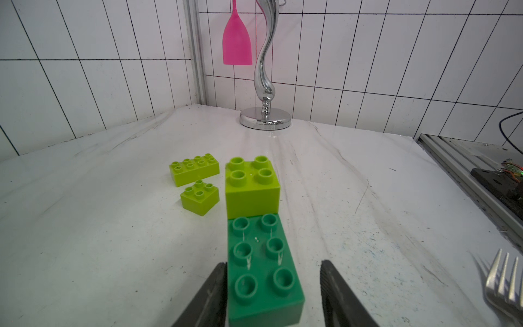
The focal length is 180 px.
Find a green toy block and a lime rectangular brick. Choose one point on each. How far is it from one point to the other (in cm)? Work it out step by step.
Green toy block: at (251, 178), depth ≈ 10.2 cm
Lime rectangular brick: at (189, 170), depth ≈ 25.0 cm
Gap across the image ≈ 10.0 cm
Depth gap = 25.0 - 10.2 = 14.8 cm
Total distance = √(gap across the image² + depth gap²) = √(10.0² + 14.8²) = 17.9 cm
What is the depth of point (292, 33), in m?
0.51
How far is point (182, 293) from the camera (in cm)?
13.7
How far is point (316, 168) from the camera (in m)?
0.31
